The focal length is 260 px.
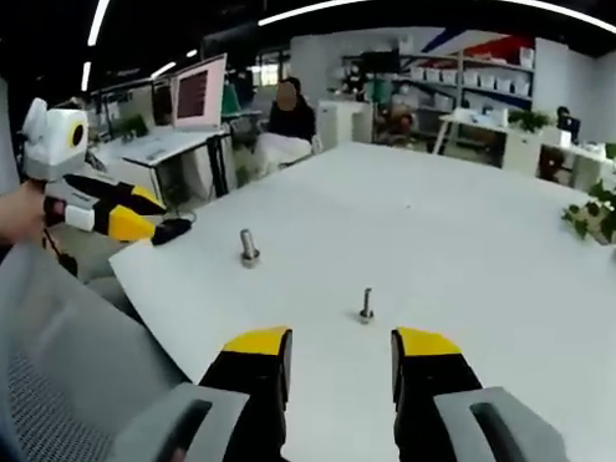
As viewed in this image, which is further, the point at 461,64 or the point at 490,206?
the point at 461,64

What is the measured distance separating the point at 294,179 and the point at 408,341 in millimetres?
788

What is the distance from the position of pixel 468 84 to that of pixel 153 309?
5.376 meters

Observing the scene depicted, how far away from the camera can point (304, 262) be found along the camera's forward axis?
470 millimetres

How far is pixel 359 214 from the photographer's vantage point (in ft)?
2.007

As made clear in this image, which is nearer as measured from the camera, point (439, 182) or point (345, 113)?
point (439, 182)

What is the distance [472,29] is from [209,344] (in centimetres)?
587.5

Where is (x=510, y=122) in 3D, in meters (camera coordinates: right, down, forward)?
(2.404, -1.276, 2.265)

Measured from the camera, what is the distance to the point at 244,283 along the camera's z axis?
0.430 metres

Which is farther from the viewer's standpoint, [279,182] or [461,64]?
[461,64]

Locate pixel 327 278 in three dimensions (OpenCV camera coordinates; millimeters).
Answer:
(32, 78, 431)

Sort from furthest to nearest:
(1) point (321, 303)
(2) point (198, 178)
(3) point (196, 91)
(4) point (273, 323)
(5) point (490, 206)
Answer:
1. (2) point (198, 178)
2. (3) point (196, 91)
3. (5) point (490, 206)
4. (1) point (321, 303)
5. (4) point (273, 323)

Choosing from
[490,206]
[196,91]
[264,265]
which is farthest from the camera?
[196,91]

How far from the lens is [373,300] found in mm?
376

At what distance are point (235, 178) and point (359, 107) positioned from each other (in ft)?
7.251

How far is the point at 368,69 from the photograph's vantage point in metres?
3.527

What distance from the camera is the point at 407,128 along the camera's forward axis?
157.19 inches

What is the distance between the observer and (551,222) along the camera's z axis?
504 mm

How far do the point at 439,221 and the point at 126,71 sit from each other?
596.5cm

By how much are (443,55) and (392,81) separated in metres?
1.227

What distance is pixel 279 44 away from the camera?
17.878 feet

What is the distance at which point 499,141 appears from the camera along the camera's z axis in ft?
11.053

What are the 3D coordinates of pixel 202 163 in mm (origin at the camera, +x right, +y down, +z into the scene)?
(-954, -584, 2173)
